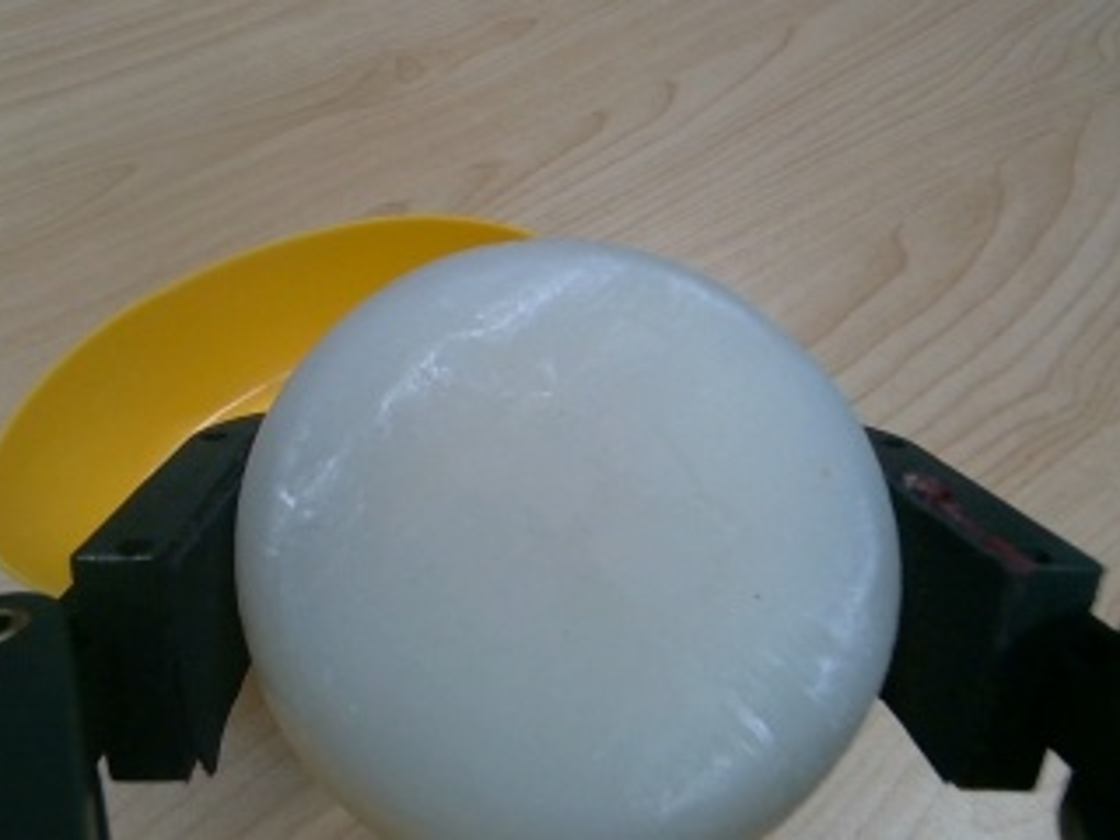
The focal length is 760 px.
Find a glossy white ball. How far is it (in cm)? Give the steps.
Position in the image: (572, 547)
Edge pixels: (239, 540), (894, 540)
Apparent size = 894 − 239 = 655 px
Physical size ≈ 5.5 cm
Distance from the camera = focal length × physical size ÷ apparent size = 760 × 5.5 ÷ 655 = 6.4 cm
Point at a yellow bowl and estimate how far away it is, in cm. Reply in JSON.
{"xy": [190, 358], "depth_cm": 16.7}
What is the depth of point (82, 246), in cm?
23.4
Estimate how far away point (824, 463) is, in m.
0.063
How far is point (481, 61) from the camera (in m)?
0.285
